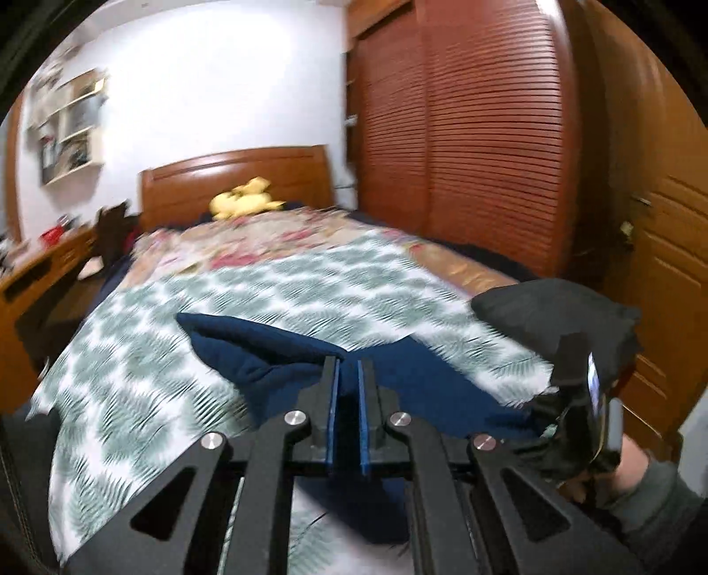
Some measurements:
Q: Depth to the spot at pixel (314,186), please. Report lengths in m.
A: 1.94 m
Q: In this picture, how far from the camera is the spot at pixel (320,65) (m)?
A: 1.60 m
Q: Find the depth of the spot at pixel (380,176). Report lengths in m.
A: 1.55 m
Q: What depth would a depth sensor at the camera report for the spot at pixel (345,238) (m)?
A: 1.15 m
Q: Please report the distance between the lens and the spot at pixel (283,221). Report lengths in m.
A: 1.54 m
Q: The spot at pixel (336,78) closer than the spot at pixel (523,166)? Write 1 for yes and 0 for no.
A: 0
